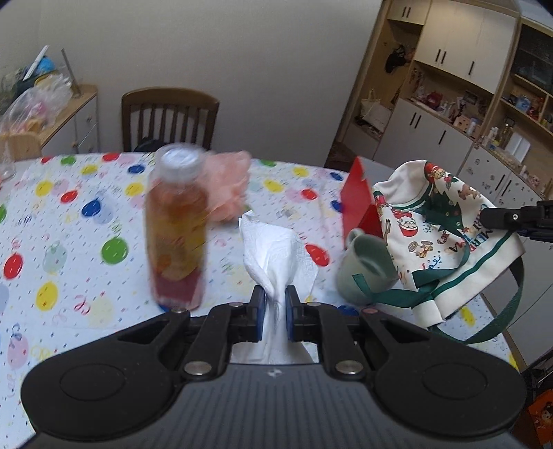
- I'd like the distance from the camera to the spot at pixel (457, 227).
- The camera is 8.3 in from the spot at pixel (457, 227).
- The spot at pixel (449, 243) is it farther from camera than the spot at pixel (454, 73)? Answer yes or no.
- no
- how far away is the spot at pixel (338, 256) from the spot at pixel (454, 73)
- Estimated: 90.7 in.
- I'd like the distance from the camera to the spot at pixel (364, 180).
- It's 17.8 in away.
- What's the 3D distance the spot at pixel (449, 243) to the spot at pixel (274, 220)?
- About 12.1 in, straight-line.
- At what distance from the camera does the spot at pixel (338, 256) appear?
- The depth is 17.0 in.
